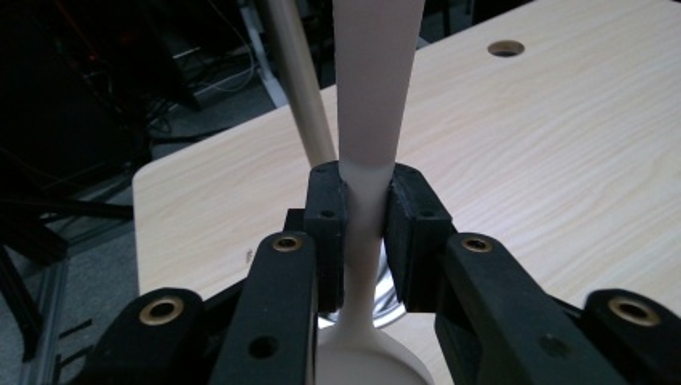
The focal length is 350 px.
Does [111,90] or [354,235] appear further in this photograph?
[111,90]

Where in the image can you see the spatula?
(370,97)

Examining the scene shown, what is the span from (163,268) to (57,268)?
47.37 inches

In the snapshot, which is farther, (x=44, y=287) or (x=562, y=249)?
(x=44, y=287)

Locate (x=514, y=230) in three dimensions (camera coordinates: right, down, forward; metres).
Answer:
(0.159, 0.034, 0.317)

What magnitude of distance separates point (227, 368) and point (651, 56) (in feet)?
1.998

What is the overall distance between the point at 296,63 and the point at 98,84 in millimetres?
1837

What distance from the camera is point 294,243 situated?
7.6cm

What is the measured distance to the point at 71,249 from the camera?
1.273m

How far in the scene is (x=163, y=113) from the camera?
1.793 meters

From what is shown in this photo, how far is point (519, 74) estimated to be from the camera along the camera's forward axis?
1.530ft

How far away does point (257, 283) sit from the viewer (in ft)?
0.205

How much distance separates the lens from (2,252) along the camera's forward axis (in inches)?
41.12

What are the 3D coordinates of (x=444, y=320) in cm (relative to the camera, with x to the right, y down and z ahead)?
(2.4, 2.9, 8.0)

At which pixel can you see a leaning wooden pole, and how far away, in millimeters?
(301,82), 188 millimeters

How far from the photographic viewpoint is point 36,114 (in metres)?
1.222

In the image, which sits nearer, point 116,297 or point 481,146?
point 481,146

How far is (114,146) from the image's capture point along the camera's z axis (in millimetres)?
1436

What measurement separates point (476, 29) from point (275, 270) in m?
0.615
